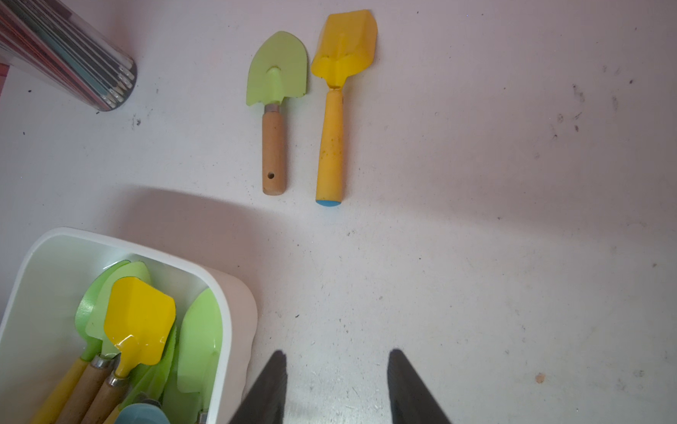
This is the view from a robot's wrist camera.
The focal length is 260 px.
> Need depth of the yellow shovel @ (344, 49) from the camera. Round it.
10 inches
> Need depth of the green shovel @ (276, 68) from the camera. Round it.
11 inches
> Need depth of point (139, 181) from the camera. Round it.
13 inches
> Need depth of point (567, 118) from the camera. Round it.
9 inches
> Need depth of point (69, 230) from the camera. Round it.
9 inches
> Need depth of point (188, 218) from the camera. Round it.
12 inches
